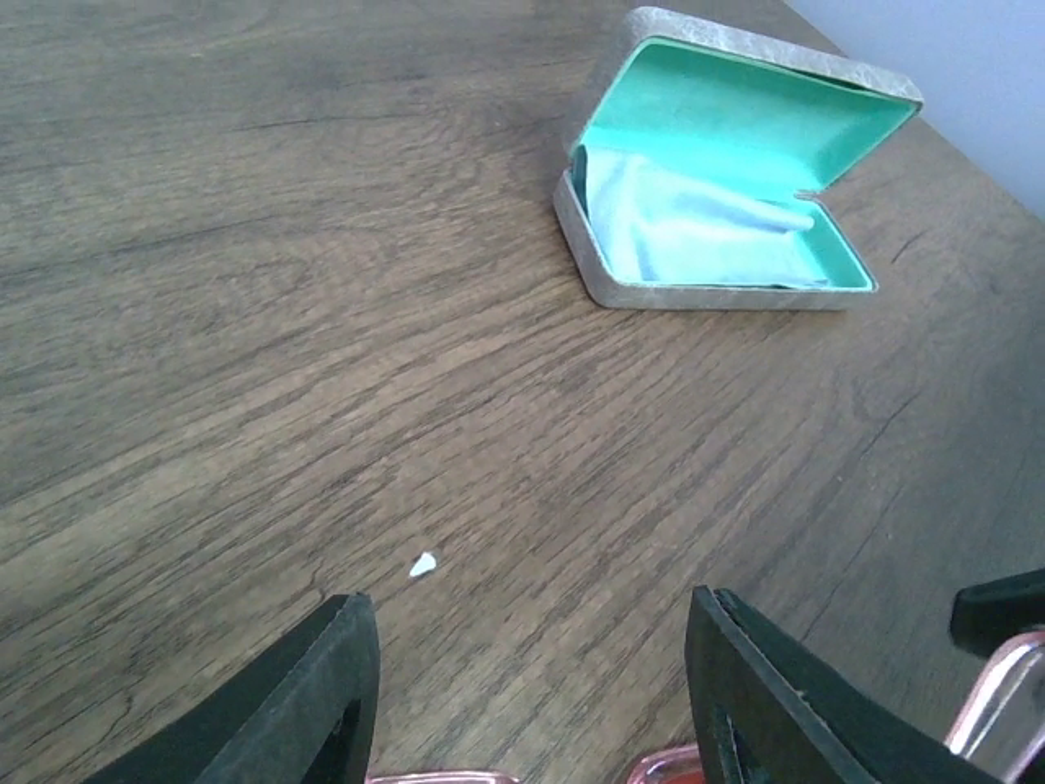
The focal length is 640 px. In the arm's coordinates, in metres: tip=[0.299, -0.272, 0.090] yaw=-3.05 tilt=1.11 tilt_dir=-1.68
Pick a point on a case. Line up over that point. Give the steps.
Case: pixel (753, 118)
Where the gripper would land: (414, 721)
Offset right in the image ~ 0.115 m
Offset up in the image ~ 0.237 m
Image right, in the arm's axes = (cos(yaw), sin(yaw)) = (cos(-3.05), sin(-3.05)) = (-0.996, -0.091)
Image up, in the arm's axes = (-sin(yaw), cos(yaw)) = (0.091, -0.996)
Move = offset right * image right + offset up * image up = 0.115 * (-0.996, -0.091) + 0.237 * (0.091, -0.996) = (-0.093, -0.247) m
New position = tip + move = (0.299, -0.272) + (-0.093, -0.247) = (0.206, -0.519) m
Distance to move = sqrt((-0.093)**2 + (-0.247)**2) = 0.264 m
Lined up before moving (within 0.02 m)? 0.264 >= 0.02, so no
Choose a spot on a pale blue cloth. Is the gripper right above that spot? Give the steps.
Pale blue cloth: pixel (665, 227)
Where the gripper would land: (414, 721)
Offset right in the image ~ 0.090 m
Offset up in the image ~ 0.202 m
Image right, in the arm's axes = (cos(yaw), sin(yaw)) = (cos(-3.05), sin(-3.05)) = (-0.996, -0.091)
Image up, in the arm's axes = (-sin(yaw), cos(yaw)) = (0.091, -0.996)
Move = offset right * image right + offset up * image up = 0.090 * (-0.996, -0.091) + 0.202 * (0.091, -0.996) = (-0.071, -0.209) m
New position = tip + move = (0.299, -0.272) + (-0.071, -0.209) = (0.228, -0.481) m
Distance to move = sqrt((-0.071)**2 + (-0.209)**2) = 0.221 m
Lined up (within 0.02 m)? 0.221 >= 0.02, so no
